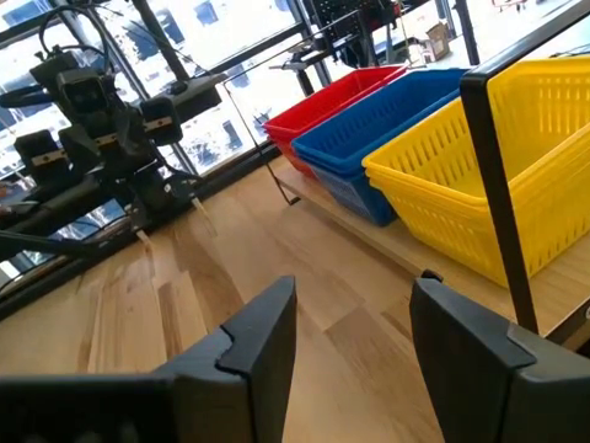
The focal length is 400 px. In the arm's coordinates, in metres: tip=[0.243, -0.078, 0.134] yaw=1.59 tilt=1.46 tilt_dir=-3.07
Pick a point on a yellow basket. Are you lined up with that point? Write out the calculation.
Yellow basket: at (585, 110)
Where the gripper would land if it went straight down: below the picture
Error right in the picture ≈ 0.160 m
Error up in the picture ≈ 0.184 m
Picture right, in the arm's axes = (cos(yaw), sin(yaw)) = (cos(1.59), sin(1.59)) = (-0.019, 1.000)
Picture up, in the arm's axes = (-sin(yaw), cos(yaw)) = (-1.000, -0.019)
Move = error right * picture right + error up * picture up = 0.160 * (-0.019, 1.000) + 0.184 * (-1.000, -0.019) = (-0.187, 0.157) m
Goal = tip + move = (0.243, -0.078) + (-0.187, 0.157) = (0.056, 0.079) m
Length of the move = sqrt((-0.187)^2 + 0.157^2) = 0.244 m
Lined up (within 0.02 m)? 0.244 >= 0.02, so no
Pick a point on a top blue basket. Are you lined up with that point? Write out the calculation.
Top blue basket: at (375, 115)
Where the gripper would land if it went straight down: below the picture
Error right in the picture ≈ 0.033 m
Error up in the picture ≈ 0.317 m
Picture right, in the arm's axes = (cos(yaw), sin(yaw)) = (cos(1.59), sin(1.59)) = (-0.019, 1.000)
Picture up, in the arm's axes = (-sin(yaw), cos(yaw)) = (-1.000, -0.019)
Move = error right * picture right + error up * picture up = 0.033 * (-0.019, 1.000) + 0.317 * (-1.000, -0.019) = (-0.318, 0.027) m
Goal = tip + move = (0.243, -0.078) + (-0.318, 0.027) = (-0.075, -0.051) m
Length of the move = sqrt((-0.318)^2 + 0.027^2) = 0.319 m
Lined up (within 0.02 m)? 0.319 >= 0.02, so no
